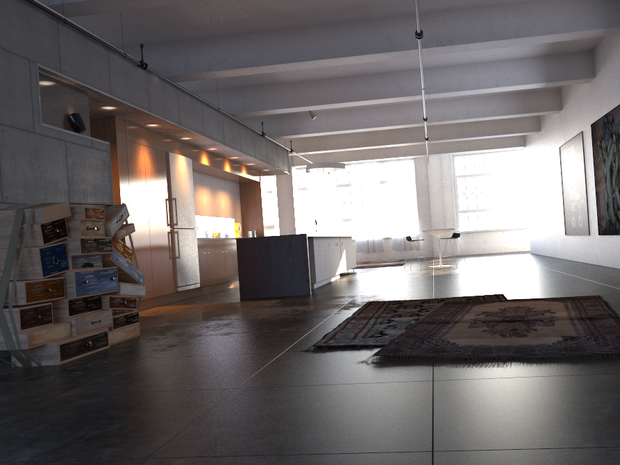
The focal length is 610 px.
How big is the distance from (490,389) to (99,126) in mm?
7161

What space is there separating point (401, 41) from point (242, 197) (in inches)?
301

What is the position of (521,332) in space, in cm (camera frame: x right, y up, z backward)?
(156, -73, -443)

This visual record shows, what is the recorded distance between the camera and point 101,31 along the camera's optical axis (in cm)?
889

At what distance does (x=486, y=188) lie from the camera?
74.1 ft

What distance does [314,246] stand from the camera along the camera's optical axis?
1083 centimetres

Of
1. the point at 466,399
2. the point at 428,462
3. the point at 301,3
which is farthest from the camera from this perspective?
the point at 301,3

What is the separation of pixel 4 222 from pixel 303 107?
7.81m

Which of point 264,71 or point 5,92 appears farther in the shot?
point 264,71

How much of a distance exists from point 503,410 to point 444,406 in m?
0.27

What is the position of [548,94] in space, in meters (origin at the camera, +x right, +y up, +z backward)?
(5.48, 3.20, -13.87)

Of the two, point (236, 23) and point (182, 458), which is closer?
point (182, 458)

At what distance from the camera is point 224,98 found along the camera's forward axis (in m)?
12.3

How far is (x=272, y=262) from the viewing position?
9.73 m

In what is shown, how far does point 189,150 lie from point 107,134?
260 cm

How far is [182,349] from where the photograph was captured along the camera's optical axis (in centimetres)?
509

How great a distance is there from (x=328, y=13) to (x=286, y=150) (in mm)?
7896

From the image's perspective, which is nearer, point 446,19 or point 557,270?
point 446,19

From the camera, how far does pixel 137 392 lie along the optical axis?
11.8 feet

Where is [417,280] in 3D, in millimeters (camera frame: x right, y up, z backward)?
(1971, -871, -11137)

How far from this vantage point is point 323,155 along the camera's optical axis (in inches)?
816

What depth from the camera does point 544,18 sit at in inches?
331

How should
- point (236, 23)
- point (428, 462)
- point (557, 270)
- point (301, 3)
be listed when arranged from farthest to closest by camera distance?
point (557, 270)
point (236, 23)
point (301, 3)
point (428, 462)
